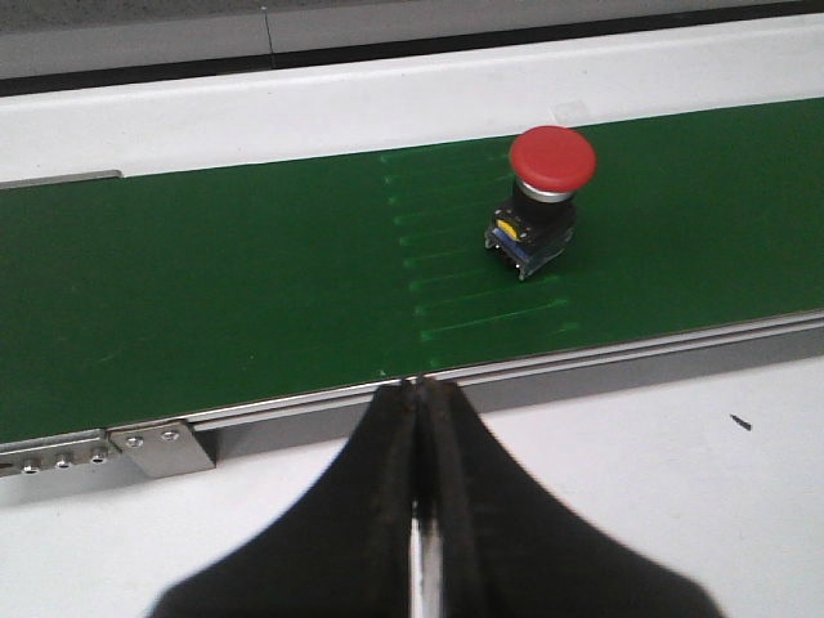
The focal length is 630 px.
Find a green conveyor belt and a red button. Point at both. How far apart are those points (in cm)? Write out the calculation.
Green conveyor belt: pixel (168, 295), depth ≈ 32.0 cm
Red button: pixel (554, 160), depth ≈ 27.9 cm
Gap in the image plane ≈ 19.6 cm
Depth gap = 32.0 - 27.9 = 4.1 cm
Straight-line distance = √(gap in the image plane² + depth gap²) = √(19.6² + 4.1²) = 20.0 cm
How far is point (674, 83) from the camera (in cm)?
52.6
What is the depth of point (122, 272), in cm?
32.6
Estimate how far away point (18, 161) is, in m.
0.45
